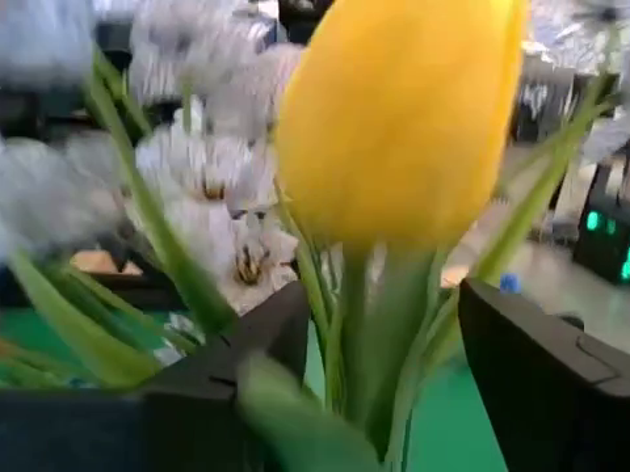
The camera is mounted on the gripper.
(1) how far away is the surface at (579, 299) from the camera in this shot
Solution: 2.70 metres
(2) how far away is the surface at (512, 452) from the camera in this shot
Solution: 0.08 metres
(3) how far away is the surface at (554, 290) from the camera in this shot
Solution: 2.79 metres
